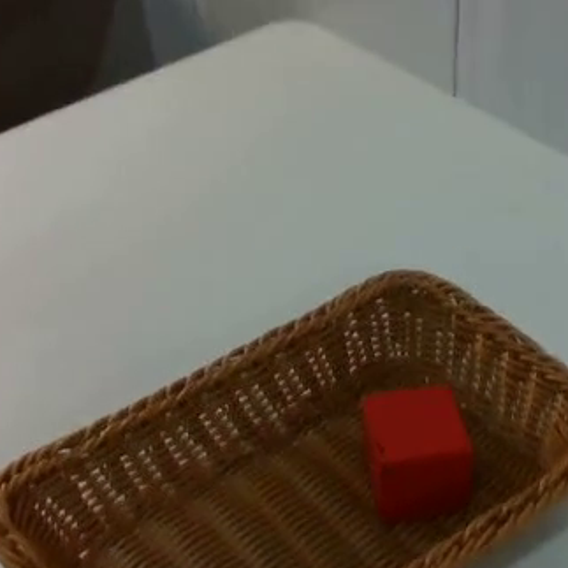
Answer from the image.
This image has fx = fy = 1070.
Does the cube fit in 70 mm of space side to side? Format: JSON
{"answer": true}
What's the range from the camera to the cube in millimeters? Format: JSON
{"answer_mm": 549}
